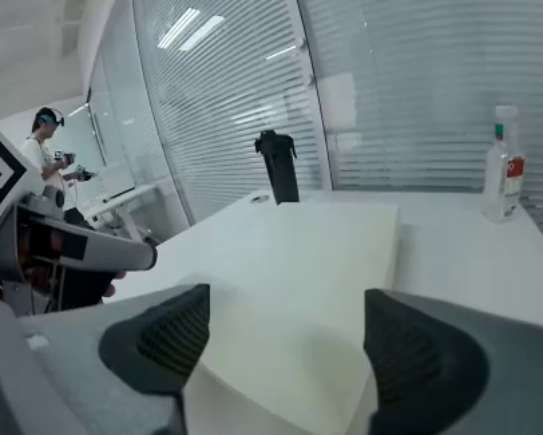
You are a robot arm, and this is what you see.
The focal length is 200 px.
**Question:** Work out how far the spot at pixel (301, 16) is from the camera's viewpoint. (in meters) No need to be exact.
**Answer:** 0.40 m

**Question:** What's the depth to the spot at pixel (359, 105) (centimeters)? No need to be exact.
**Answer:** 45 cm

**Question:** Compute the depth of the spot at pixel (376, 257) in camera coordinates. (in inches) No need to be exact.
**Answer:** 9 in

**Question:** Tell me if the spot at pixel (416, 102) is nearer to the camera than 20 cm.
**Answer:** no

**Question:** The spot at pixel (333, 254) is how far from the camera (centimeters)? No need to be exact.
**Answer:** 20 cm

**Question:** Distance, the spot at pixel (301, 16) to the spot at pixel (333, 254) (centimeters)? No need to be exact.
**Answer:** 62 cm

